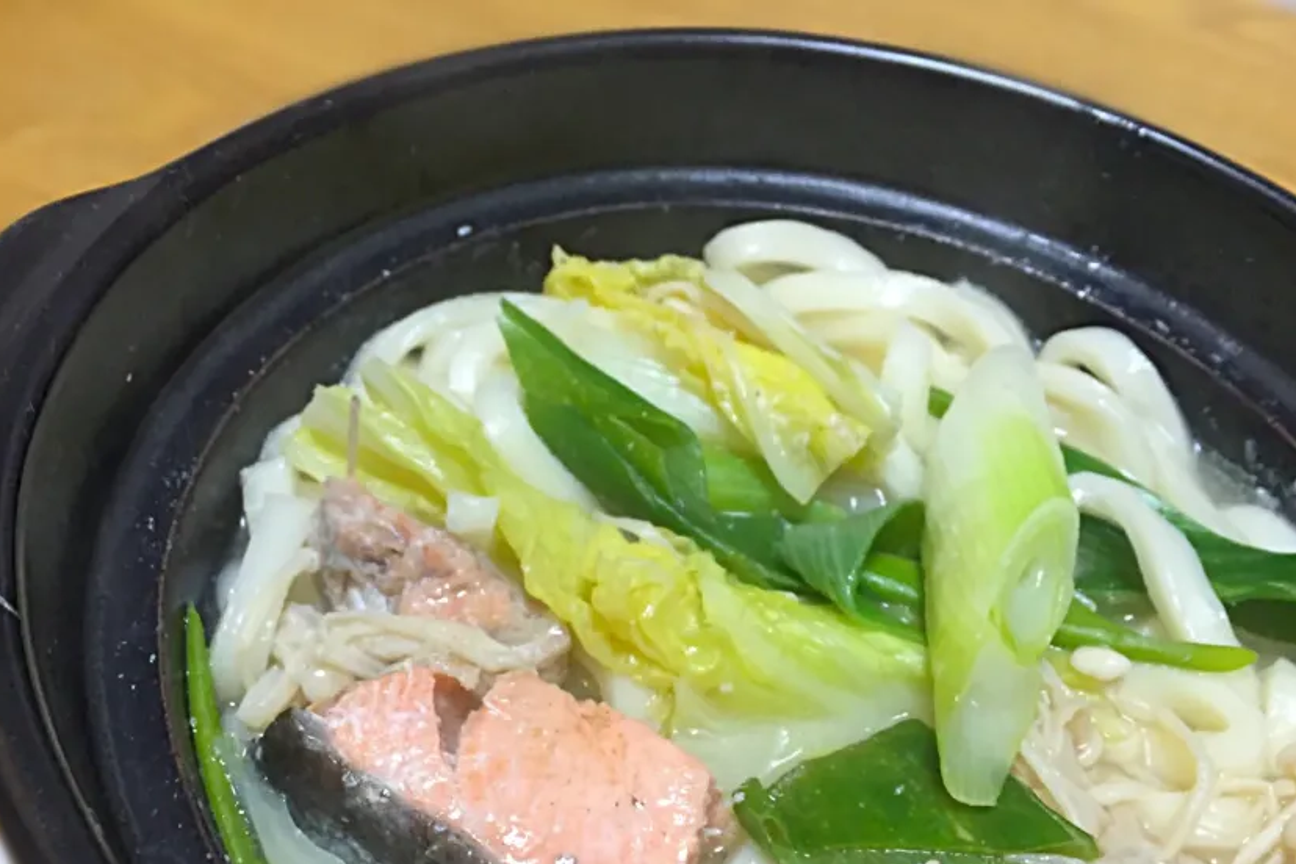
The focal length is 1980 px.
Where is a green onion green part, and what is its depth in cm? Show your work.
Location: (900, 814)
Opposite edges: (734, 802), (1091, 839)
Size in the image = √((1091 − 734)² + (839 − 802)²) = 359 px
Actual size ≈ 5.1 cm
Distance from the camera = focal length × actual size ÷ size in the image = 1980 × 5.1 ÷ 359 = 28.1 cm
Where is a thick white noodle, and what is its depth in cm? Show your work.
Location: (788, 248)
Opposite edges: (706, 244), (885, 263)
Size in the image = √((885 − 706)² + (263 − 244)²) = 180 px
Actual size ≈ 3.2 cm
Distance from the camera = focal length × actual size ÷ size in the image = 1980 × 3.2 ÷ 180 = 35.2 cm
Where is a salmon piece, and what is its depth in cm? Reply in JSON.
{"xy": [501, 814], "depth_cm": 27.5}
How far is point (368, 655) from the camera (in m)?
0.296
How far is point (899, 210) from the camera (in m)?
0.362
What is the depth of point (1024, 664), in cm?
28.8
